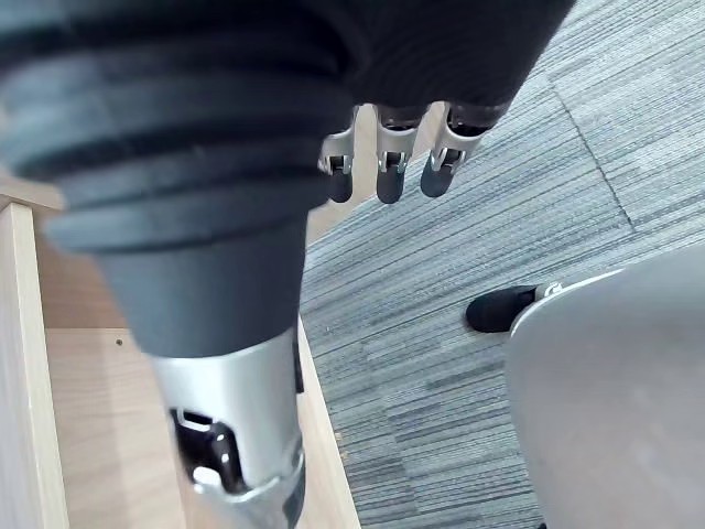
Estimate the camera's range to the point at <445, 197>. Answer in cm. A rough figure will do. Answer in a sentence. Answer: It's roughly 64 centimeters from the lens.
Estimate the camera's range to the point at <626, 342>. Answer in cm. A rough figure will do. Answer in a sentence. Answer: It's roughly 16 centimeters from the lens.
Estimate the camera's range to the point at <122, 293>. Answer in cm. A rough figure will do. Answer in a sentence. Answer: It's roughly 6 centimeters from the lens.
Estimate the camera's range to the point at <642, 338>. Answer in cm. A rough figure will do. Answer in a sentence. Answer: It's roughly 16 centimeters from the lens.
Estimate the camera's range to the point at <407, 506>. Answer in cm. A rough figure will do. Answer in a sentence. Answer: It's roughly 58 centimeters from the lens.
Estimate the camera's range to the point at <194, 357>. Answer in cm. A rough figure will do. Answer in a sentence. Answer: It's roughly 7 centimeters from the lens.
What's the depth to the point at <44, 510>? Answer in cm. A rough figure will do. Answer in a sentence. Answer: That's 23 centimeters.
